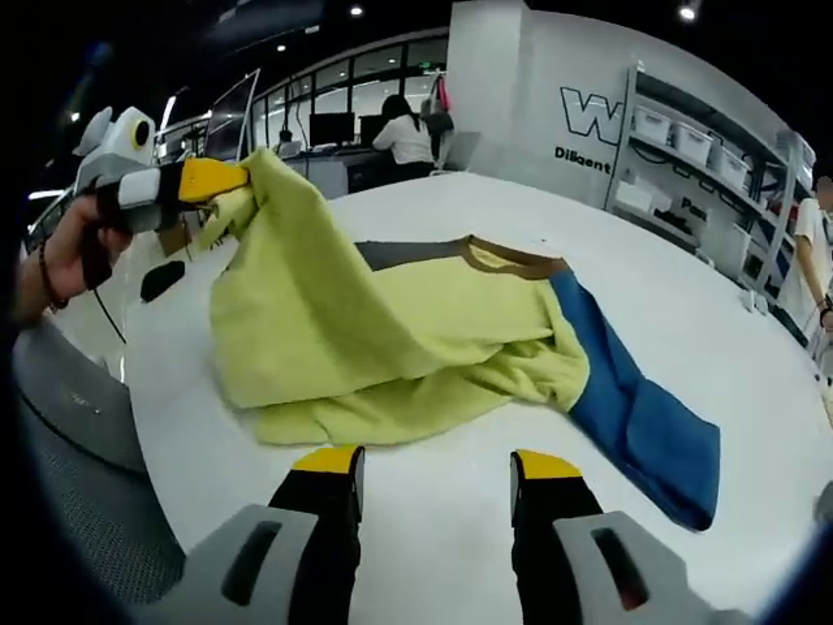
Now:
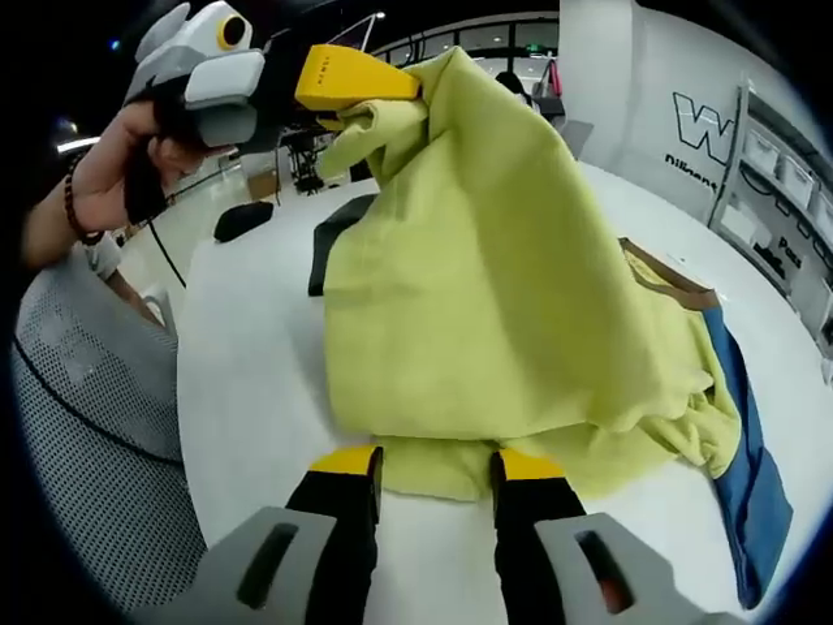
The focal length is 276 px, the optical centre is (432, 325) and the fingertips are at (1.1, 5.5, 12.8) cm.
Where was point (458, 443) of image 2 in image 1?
[310, 402]
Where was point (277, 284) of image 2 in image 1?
[192, 328]
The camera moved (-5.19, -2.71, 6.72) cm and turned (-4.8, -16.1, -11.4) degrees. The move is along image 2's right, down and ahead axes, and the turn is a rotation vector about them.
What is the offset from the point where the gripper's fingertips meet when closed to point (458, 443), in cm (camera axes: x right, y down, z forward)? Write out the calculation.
Match in image 1: (310, 402)
Lens distortion: small
Corrected for the turn = (310, 402) rotated by (4.8, 16.1, 11.4) degrees = (386, 357)
Disparity in y = 357 - 443 = -86 px
Pixels from centre = 357 - 325 = 32 px
Depth = (focal length * move down - pixels from centre * move ahead) / disparity = (276 * (-2.71) - 32 * 6.72) / (-86) = (-747.96 - 215.04) / (-86) = -963 / (-86) = 11.2 cm
Right of the camera ≈ 1.1 cm
Down from the camera ≈ 5.1 cm
Offset = (right, down, depth) - fingertips = (1.1, 5.1, 11.2) - (1.1, 5.5, 12.8) = (0.0, -0.4, -1.6) cm
If I closed now, would that point be between the fingertips? yes
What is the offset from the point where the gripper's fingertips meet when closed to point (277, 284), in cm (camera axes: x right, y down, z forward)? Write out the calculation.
Match in image 1: (192, 328)
Lens distortion: too large to triangulate
Depth ≈ 21.1 cm
Right of the camera ≈ -13.5 cm
Down from the camera ≈ -3.6 cm
Offset = (right, down, depth) - fingertips = (-13.5, -3.6, 21.1) - (1.1, 5.5, 12.8) = (-14.6, -9.1, 8.3) cm
If I closed now, would that point be between the fingertips? no
